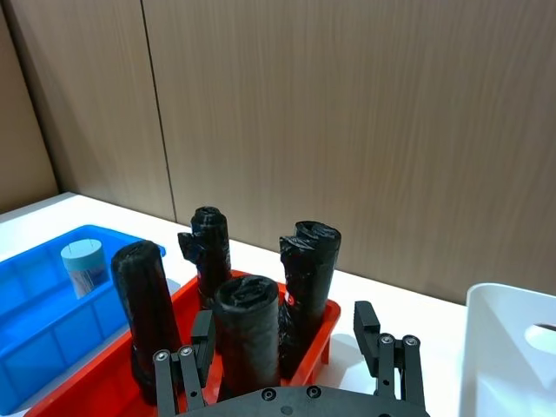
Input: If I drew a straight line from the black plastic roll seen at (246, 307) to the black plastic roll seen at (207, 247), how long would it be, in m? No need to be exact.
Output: ~0.15 m
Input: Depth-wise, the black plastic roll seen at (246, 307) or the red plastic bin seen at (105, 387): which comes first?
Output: the black plastic roll
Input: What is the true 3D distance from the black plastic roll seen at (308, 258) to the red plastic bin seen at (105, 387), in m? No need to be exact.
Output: ~0.22 m
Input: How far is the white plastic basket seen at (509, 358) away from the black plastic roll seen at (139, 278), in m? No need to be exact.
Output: ~0.36 m
